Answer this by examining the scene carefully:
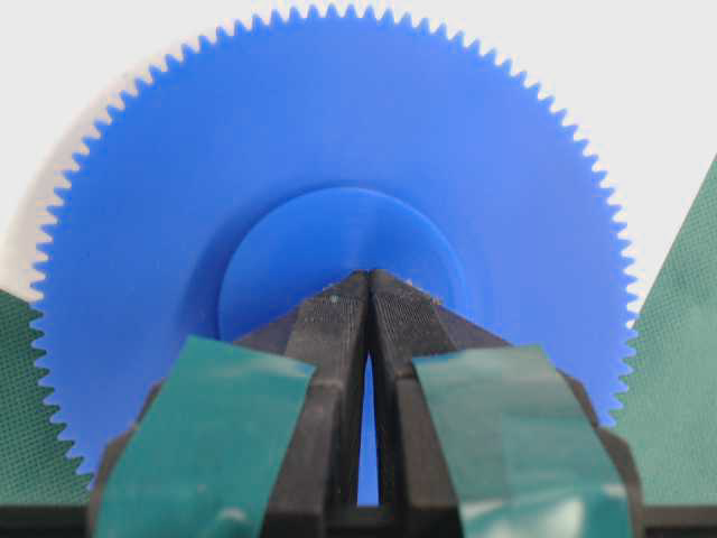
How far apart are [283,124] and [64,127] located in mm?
48

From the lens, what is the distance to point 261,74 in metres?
0.156

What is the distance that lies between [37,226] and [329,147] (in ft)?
0.219

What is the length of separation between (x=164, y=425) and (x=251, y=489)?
0.014m

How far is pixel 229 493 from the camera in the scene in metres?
0.064

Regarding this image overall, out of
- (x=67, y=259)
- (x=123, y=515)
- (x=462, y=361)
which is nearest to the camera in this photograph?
(x=123, y=515)

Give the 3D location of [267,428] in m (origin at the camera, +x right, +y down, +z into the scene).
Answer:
(-0.008, 0.017, 0.073)

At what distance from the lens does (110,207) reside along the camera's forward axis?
0.157 metres

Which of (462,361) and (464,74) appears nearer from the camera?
(462,361)

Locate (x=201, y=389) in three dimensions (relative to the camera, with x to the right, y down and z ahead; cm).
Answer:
(-1.6, 1.4, 8.0)

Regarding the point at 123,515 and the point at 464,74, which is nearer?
the point at 123,515

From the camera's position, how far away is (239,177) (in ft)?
0.519

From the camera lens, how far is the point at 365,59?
15.6 centimetres

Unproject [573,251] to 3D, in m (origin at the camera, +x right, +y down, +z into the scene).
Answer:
(0.052, -0.003, 0.162)

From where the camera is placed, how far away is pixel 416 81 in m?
0.158

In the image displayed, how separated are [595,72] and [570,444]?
0.116 metres

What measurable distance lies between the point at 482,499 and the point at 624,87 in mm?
127

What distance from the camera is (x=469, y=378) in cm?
8.4

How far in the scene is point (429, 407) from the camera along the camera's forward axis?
0.257ft

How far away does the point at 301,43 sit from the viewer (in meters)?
0.155

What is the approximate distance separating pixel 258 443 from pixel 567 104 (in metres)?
0.121

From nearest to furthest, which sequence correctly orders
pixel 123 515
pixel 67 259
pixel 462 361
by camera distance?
pixel 123 515
pixel 462 361
pixel 67 259

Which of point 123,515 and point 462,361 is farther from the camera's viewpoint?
point 462,361
